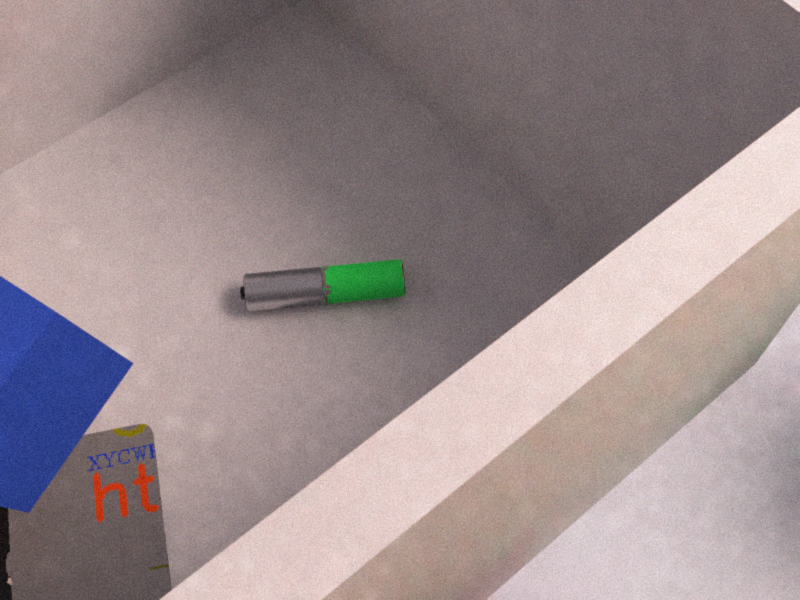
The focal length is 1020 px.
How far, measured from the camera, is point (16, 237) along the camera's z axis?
297 millimetres

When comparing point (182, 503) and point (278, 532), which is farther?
point (182, 503)

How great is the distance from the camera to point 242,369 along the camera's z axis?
0.909ft

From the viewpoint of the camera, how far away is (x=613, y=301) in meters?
0.154

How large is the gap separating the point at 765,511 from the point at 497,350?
14.5 centimetres

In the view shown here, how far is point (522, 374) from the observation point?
0.148 metres

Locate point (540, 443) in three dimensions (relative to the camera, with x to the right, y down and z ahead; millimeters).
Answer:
(22, 22, 157)

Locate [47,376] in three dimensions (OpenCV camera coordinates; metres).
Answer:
(-0.065, 0.014, 0.189)

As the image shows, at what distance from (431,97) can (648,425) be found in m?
0.135

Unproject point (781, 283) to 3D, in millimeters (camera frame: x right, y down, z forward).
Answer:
(78, -3, 208)

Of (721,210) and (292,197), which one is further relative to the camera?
(292,197)

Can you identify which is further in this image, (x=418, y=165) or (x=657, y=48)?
(x=418, y=165)

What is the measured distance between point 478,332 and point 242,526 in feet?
0.270

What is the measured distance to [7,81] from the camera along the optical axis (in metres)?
0.284

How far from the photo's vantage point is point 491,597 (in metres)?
0.251

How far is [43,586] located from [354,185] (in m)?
0.140

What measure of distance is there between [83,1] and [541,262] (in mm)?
148

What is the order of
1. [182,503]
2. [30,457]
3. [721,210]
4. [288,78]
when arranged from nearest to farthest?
1. [721,210]
2. [30,457]
3. [182,503]
4. [288,78]

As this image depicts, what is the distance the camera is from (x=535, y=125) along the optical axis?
277 millimetres

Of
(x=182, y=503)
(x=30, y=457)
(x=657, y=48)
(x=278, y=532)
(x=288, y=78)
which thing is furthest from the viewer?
(x=288, y=78)

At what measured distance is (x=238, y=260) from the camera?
0.294 metres

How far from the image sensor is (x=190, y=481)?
0.858 feet

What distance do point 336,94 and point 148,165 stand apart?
63 millimetres
